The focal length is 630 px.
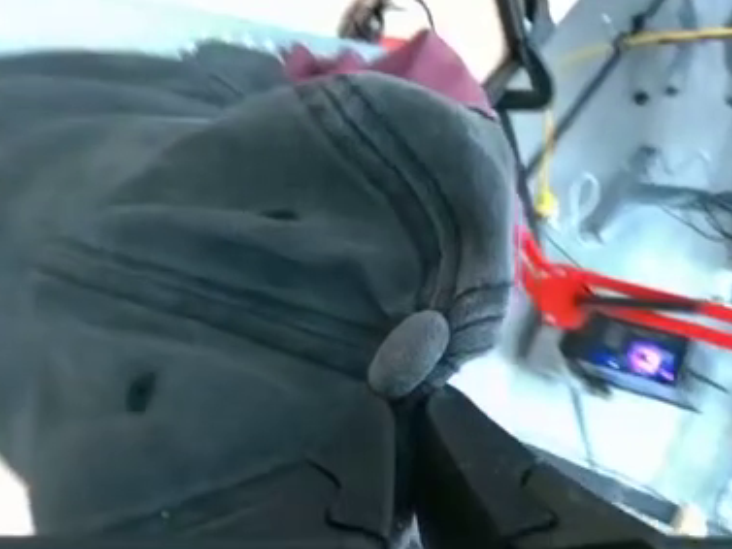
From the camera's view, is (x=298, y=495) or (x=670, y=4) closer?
(x=298, y=495)

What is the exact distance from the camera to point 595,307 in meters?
0.512

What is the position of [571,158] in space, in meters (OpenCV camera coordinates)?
(0.955, -0.540, 2.999)

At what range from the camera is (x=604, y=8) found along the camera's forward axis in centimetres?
292.1

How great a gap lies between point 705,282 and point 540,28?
3.561 m

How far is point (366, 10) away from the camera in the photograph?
631 mm

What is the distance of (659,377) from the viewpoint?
274.1 cm

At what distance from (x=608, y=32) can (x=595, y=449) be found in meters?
2.143

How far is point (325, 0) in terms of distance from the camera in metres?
0.600

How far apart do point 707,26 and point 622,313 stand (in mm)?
3865

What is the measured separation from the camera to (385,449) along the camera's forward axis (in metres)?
0.077

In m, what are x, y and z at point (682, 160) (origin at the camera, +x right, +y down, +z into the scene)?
(1.913, -0.691, 3.921)

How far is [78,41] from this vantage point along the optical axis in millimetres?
312

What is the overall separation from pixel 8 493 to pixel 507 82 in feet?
2.336

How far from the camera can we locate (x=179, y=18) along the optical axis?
0.357 m

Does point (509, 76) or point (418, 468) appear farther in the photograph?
point (509, 76)

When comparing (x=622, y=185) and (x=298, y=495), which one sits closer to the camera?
(x=298, y=495)
